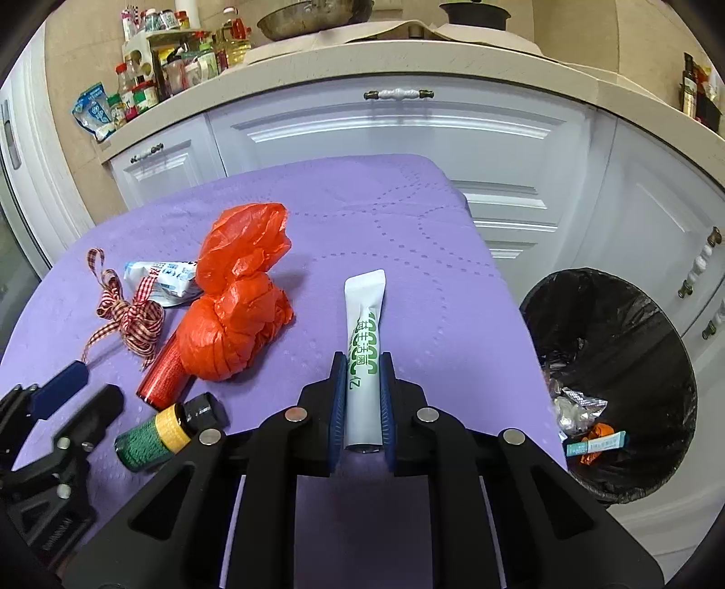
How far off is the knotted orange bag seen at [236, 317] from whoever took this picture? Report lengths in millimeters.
116 millimeters
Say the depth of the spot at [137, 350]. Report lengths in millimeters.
141 millimeters
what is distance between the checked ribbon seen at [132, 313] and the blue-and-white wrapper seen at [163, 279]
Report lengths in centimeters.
4.2 centimeters
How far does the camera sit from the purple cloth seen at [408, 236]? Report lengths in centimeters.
20.7 centimeters
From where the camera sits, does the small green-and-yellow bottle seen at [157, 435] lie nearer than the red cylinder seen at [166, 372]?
yes
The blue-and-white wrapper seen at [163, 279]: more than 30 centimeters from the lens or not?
no
